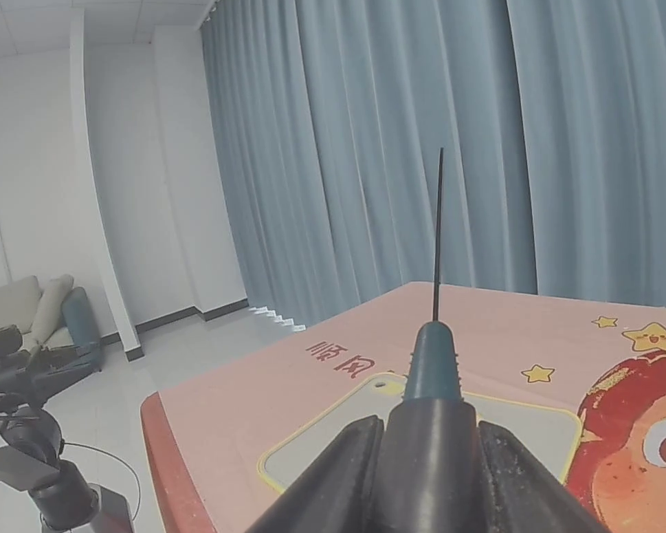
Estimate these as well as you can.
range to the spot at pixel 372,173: 159.6 cm
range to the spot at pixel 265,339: 268.5 cm
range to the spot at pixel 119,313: 272.8 cm
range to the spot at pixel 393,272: 165.3 cm
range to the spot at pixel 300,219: 222.5 cm
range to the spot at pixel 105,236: 264.7 cm
